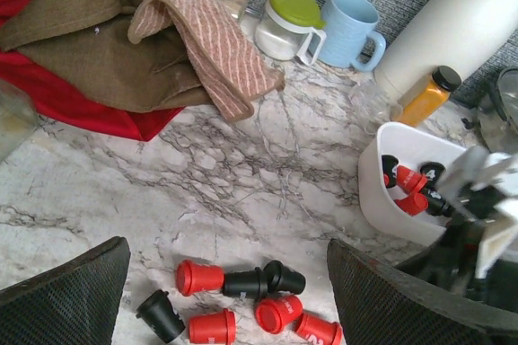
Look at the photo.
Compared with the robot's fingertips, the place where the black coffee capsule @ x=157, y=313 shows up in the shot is lower.
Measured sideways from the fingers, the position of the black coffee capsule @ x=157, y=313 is 5.9 cm to the left.
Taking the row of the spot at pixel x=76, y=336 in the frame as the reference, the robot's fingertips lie above it.
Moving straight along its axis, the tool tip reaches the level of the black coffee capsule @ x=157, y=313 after 4.4 cm.
